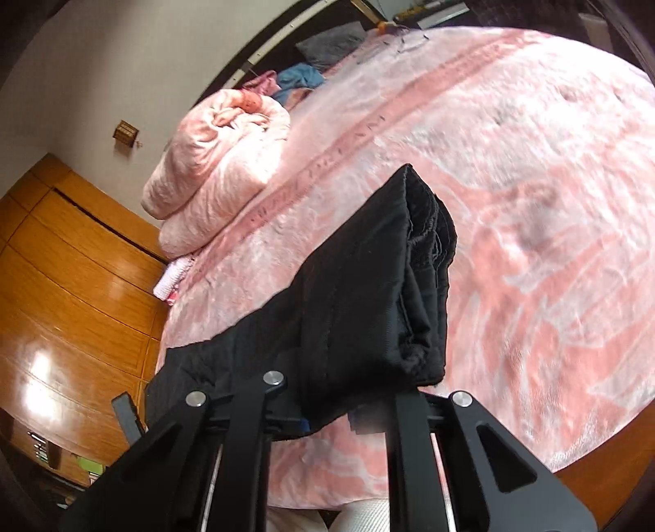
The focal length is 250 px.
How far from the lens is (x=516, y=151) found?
190 mm

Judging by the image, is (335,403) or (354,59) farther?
(354,59)

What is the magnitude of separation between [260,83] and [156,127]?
3.395ft

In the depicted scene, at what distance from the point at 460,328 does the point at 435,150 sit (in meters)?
0.230

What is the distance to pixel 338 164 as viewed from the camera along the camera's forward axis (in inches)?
17.47

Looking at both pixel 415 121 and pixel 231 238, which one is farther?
pixel 231 238

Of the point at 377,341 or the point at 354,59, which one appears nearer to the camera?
the point at 377,341

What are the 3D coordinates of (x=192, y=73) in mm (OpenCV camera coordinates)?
(-1026, -1464, 1240)

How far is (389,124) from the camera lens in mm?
392

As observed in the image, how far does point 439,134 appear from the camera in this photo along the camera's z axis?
28.8cm

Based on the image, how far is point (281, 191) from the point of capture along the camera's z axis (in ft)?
1.930

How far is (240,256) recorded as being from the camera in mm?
556

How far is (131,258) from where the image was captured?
1.813 meters

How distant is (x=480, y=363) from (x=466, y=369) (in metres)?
0.012

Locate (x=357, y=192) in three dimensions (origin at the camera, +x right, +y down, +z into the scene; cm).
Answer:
(4.3, -11.1, 35.5)

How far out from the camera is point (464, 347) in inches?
6.35

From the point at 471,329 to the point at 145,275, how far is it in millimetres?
2487
